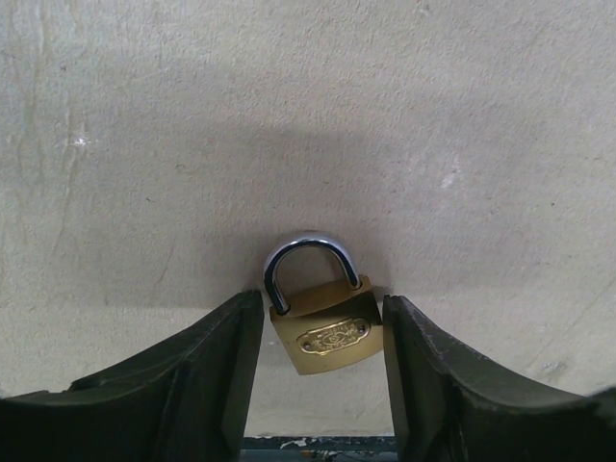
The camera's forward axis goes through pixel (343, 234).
Where is the brass padlock located with respect to the camera? Answer as x, y, z in inches, with axes x right, y down, z forward.

(-0.2, 1.2, 5.7)

pos of the steel shackle relative to cam, x right, y down, z forward, in inches

(-0.4, 0.1, 5.4)

